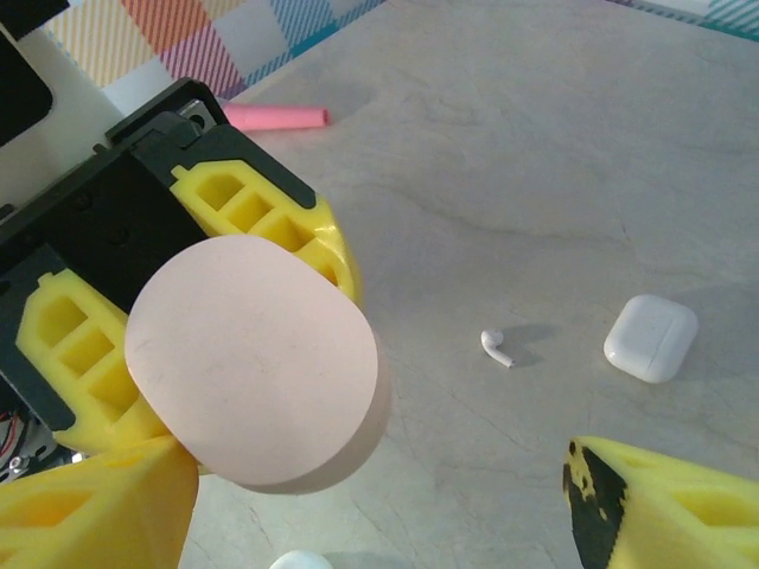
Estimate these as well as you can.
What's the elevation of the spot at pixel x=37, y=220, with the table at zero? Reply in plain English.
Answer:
Relative to the table, the height of the spot at pixel x=37, y=220 is 10.2 in.
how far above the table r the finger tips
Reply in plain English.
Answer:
The fingertips are 9.1 in off the table.
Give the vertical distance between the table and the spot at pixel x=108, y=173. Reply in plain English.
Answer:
The spot at pixel x=108, y=173 is 10.1 in above the table.
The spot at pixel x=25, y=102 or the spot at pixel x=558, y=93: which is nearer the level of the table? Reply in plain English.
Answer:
Of the spot at pixel x=25, y=102 and the spot at pixel x=558, y=93, the spot at pixel x=558, y=93 is lower.
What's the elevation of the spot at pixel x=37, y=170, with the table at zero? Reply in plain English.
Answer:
Relative to the table, the height of the spot at pixel x=37, y=170 is 10.3 in.
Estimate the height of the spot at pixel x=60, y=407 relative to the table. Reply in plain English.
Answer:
Measured up from the table, the spot at pixel x=60, y=407 is at 9.7 in.
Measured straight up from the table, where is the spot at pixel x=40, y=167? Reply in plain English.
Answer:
The spot at pixel x=40, y=167 is 10.3 in above the table.
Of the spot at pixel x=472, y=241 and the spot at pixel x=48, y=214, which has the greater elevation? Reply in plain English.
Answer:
Of the spot at pixel x=472, y=241 and the spot at pixel x=48, y=214, the spot at pixel x=48, y=214 is higher.
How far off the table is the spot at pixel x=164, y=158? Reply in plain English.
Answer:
Measured up from the table, the spot at pixel x=164, y=158 is at 10.1 in.
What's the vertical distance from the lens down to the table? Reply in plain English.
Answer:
The camera is 12.8 in above the table.
